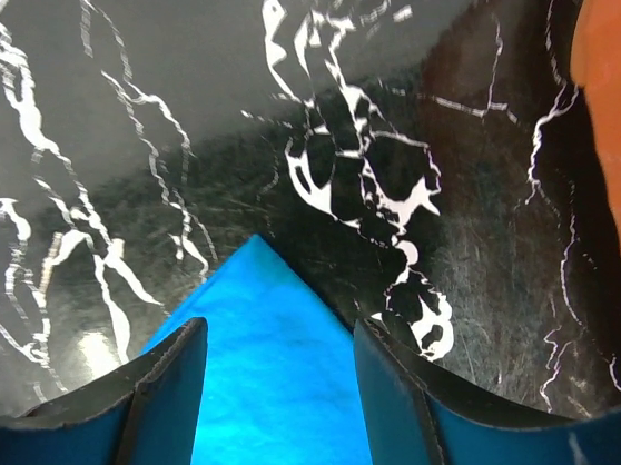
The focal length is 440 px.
**Question:** In this image, how far are the gripper's fingertips from the blue cloth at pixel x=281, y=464? (Unit: inches) Digits only.
**Answer:** 3.2

